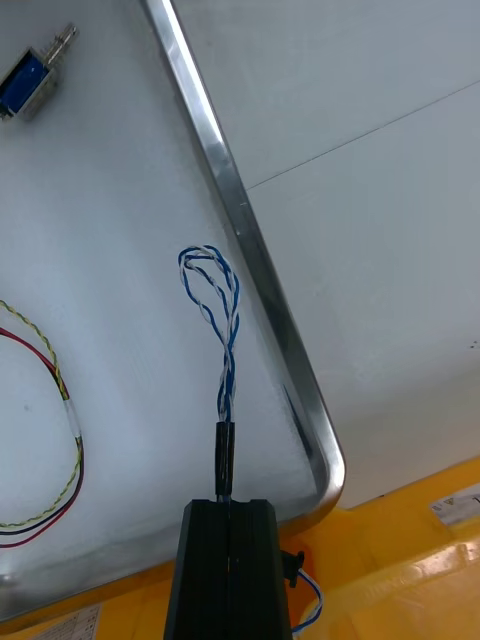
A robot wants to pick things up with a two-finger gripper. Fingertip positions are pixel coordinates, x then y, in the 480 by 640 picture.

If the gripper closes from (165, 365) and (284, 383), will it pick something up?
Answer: No

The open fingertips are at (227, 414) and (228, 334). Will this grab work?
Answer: Yes

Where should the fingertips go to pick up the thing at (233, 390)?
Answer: [[219, 422], [235, 323]]

